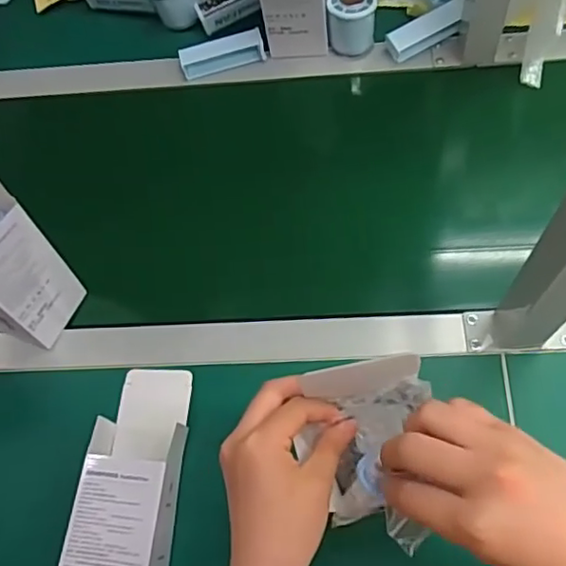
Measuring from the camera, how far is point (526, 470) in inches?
10.68

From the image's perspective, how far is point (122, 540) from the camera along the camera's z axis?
18.46 inches

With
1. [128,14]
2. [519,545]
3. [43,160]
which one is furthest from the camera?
[43,160]

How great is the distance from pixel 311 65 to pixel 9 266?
417 millimetres

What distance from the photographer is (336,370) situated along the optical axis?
1.206 ft

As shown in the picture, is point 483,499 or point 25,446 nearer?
point 483,499

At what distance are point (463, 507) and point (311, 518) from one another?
0.095 m

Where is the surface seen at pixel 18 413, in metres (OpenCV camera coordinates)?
(-0.257, 0.126, 0.592)

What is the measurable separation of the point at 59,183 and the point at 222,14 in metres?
0.425

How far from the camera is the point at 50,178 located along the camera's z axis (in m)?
0.962

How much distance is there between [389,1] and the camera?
715 mm

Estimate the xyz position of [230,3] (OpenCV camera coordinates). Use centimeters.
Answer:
(-6.4, -34.3, 71.0)

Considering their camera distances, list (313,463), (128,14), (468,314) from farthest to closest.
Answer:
(128,14)
(468,314)
(313,463)

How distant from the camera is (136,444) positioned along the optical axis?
0.567 meters

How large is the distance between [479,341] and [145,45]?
56.3 centimetres

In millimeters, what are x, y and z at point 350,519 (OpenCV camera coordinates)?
(42, 144, 364)

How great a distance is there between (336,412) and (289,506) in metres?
0.066

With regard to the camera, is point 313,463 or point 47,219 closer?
point 313,463

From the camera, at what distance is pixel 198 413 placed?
0.574 m

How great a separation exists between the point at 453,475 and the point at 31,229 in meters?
0.410

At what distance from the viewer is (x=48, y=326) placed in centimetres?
59.5

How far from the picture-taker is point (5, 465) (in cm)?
58.0

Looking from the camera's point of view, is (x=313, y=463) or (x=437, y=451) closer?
(x=437, y=451)
